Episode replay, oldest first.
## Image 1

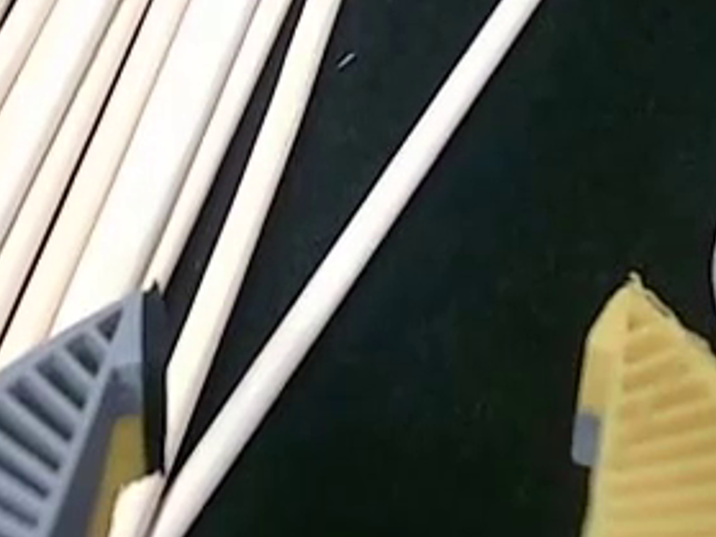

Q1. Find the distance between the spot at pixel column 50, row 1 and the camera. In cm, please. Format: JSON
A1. {"value_cm": 18.1}

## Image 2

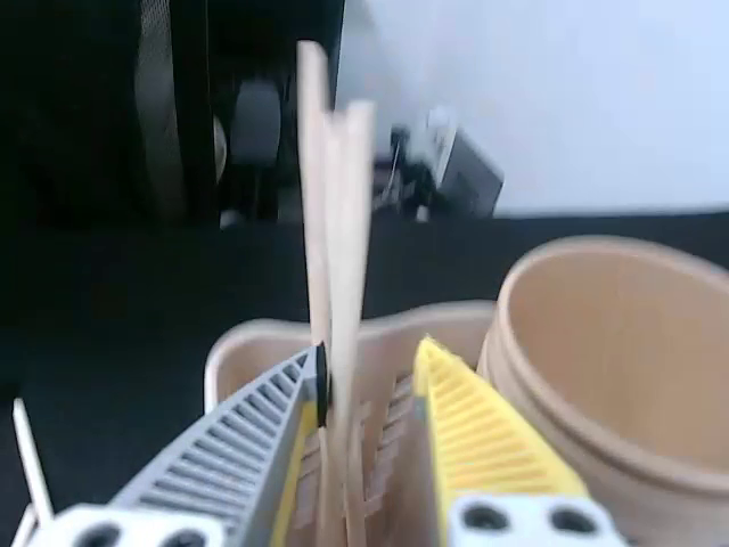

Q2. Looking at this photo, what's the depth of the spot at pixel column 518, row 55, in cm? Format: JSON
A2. {"value_cm": 107.9}

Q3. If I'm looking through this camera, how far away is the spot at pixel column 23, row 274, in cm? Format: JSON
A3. {"value_cm": 37.1}

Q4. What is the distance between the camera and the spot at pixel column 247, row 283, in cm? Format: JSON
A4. {"value_cm": 38.8}

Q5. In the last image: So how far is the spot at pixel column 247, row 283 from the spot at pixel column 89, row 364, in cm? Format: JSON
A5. {"value_cm": 11.8}

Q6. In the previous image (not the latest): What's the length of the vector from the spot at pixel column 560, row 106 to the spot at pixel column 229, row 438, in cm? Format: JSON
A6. {"value_cm": 7.9}

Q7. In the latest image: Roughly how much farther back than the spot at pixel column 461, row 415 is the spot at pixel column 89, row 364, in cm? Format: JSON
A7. {"value_cm": 21.5}

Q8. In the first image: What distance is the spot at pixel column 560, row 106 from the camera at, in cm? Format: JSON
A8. {"value_cm": 20.0}

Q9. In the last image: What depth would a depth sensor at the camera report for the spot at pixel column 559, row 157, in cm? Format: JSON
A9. {"value_cm": 98.8}

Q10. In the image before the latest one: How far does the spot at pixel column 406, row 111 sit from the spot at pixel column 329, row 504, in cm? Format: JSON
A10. {"value_cm": 6.3}

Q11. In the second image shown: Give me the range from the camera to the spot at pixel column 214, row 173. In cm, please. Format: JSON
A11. {"value_cm": 56.7}

